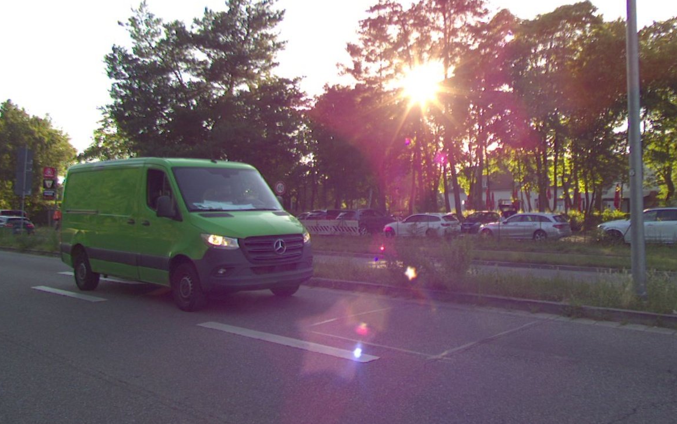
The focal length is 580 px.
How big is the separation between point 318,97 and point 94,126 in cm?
2043

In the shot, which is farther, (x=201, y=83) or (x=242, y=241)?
(x=201, y=83)

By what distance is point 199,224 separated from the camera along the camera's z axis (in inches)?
352

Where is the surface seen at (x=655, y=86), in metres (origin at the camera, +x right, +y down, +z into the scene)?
(21.70, -8.31, 38.04)

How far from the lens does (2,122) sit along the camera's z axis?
64707 millimetres

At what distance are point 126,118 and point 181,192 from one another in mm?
25630

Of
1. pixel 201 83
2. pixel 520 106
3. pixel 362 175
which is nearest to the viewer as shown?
pixel 201 83

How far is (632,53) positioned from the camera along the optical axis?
7.59 meters

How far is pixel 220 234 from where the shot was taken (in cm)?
886

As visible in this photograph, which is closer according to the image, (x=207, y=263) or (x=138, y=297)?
(x=207, y=263)

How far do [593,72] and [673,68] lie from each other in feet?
32.4

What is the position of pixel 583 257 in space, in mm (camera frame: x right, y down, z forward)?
(7801, 1399, 17927)

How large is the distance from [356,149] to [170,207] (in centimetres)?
4240

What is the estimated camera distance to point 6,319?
27.7 ft

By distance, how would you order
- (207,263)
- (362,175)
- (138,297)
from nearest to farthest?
(207,263)
(138,297)
(362,175)

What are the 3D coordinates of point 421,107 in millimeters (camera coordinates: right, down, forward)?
(6088, -7385, 41896)

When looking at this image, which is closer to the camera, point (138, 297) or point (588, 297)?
point (588, 297)

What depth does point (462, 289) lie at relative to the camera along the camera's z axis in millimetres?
8835

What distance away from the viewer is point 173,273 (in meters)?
8.83

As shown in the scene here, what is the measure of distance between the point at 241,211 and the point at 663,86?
123ft

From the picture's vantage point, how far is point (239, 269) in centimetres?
923

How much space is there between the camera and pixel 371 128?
5203cm

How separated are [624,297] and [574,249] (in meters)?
15.7
